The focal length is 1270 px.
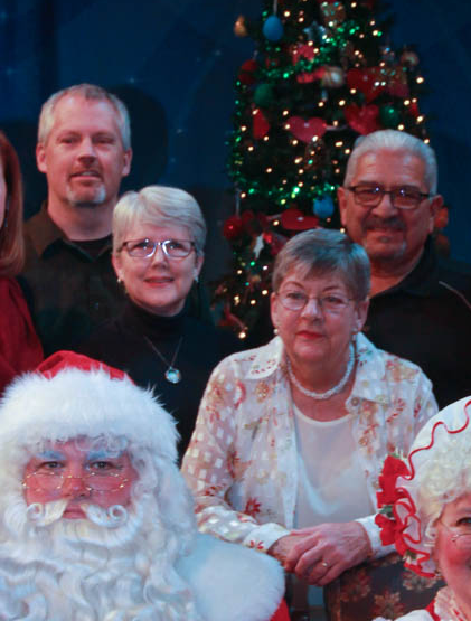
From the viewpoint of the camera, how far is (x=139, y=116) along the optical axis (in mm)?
6135

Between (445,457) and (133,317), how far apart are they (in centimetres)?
154

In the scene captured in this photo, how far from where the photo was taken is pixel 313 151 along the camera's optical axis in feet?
16.1

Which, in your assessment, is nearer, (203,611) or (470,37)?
(203,611)

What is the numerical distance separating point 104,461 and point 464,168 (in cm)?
378

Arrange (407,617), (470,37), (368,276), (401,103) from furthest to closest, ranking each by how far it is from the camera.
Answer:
(470,37), (401,103), (368,276), (407,617)

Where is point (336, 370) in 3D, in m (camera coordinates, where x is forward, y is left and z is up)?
(3.18, -0.25, -0.15)

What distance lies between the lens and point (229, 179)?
237 inches

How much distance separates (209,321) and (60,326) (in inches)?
25.4

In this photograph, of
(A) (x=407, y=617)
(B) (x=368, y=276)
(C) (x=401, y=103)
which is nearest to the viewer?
(A) (x=407, y=617)

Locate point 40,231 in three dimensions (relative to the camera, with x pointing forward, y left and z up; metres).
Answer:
(4.71, 0.71, 0.29)

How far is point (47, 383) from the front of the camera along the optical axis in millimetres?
2677

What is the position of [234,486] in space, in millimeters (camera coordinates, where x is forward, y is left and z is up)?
(3184, 3, -441)

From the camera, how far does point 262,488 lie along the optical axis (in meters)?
3.13

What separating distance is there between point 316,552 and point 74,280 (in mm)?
1718

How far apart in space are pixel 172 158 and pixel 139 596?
3786 millimetres

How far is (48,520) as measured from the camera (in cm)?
256

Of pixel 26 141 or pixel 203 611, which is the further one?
pixel 26 141

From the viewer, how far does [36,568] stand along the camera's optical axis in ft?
8.34

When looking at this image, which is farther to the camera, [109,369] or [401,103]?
[401,103]

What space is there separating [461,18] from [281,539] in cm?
381

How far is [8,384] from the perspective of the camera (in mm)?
3421

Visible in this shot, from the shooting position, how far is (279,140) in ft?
16.4
